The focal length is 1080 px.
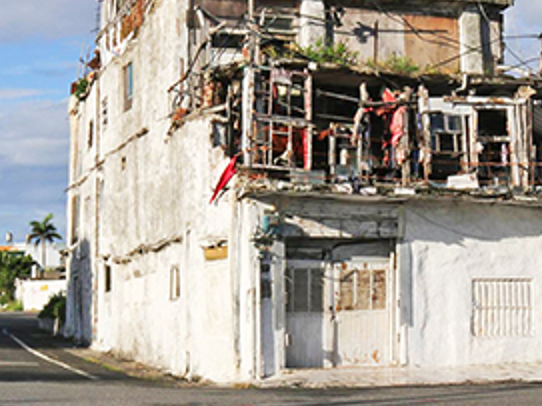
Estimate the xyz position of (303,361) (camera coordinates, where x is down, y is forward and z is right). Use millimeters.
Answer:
(3285, 22651, 664)

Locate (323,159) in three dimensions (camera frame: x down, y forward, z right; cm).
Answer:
(-102, 2516, 121)

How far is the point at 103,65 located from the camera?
37.7 metres

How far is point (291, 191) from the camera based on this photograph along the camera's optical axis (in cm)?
2173

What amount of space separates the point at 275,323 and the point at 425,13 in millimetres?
12730

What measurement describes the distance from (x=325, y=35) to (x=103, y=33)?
12359 mm

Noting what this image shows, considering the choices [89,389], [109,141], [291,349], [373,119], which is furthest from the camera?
[109,141]

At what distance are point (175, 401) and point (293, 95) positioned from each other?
9996mm

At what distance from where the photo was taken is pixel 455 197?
929 inches

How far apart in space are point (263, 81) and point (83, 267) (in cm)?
1956

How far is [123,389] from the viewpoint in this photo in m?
18.8

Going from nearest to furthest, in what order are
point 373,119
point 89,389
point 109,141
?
point 89,389, point 373,119, point 109,141

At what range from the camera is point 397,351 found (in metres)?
23.3

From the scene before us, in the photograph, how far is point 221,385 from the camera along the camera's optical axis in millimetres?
22090

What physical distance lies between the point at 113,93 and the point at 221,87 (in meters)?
11.2

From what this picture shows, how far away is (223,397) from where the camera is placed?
17940 mm

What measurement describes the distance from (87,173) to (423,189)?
19920 millimetres

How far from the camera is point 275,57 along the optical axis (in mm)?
24485

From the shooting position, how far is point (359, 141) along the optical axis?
77.9 ft

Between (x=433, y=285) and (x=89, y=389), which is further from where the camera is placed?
(x=433, y=285)

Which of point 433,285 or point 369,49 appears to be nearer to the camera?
point 433,285

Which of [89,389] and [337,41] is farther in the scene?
[337,41]

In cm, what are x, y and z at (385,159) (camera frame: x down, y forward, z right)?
(-103, 2521, 265)
